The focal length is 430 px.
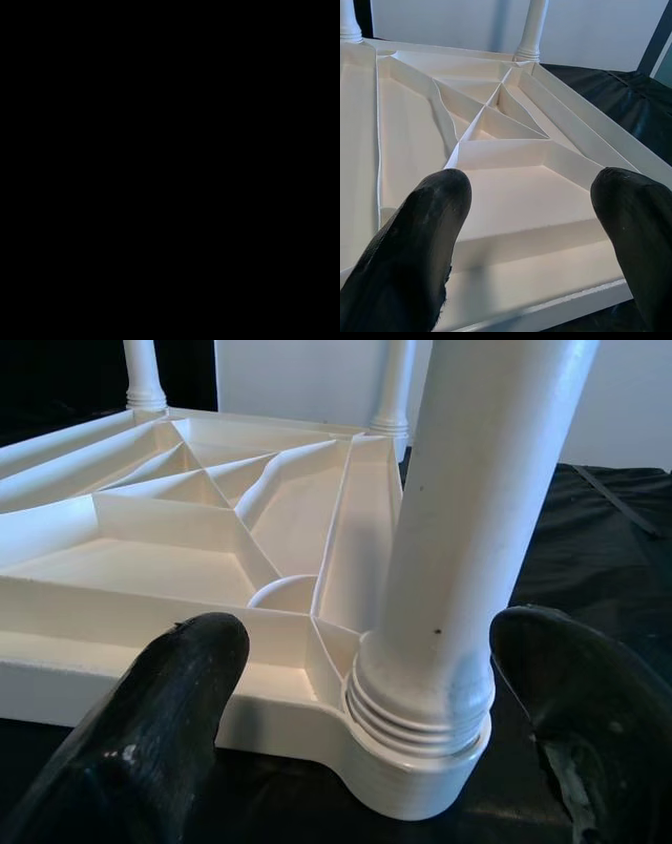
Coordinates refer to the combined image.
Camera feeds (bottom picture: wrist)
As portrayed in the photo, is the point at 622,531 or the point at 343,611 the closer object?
the point at 343,611

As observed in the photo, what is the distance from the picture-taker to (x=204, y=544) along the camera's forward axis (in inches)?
12.35

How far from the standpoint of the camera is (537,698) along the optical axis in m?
0.083

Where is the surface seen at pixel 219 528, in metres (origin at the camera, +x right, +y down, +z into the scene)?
(-0.084, -0.041, 0.307)

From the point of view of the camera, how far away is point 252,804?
15.9cm

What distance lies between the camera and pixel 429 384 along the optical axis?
0.338 ft

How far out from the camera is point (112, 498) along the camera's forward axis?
307 millimetres

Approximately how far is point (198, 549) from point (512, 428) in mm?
265

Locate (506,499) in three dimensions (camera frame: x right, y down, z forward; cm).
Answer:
(4.1, -2.0, 10.0)

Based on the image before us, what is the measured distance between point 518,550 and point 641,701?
5.6 centimetres

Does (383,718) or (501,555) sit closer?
(501,555)

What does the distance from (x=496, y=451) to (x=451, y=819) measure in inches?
5.31

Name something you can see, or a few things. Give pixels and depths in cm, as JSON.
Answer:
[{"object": "white plastic table leg", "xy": [462, 540], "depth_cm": 10.7}]

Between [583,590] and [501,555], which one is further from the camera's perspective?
[583,590]

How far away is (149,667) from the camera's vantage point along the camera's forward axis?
0.068m

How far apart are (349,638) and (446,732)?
6.7cm

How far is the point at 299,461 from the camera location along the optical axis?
462 mm

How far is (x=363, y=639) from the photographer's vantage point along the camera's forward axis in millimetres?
155
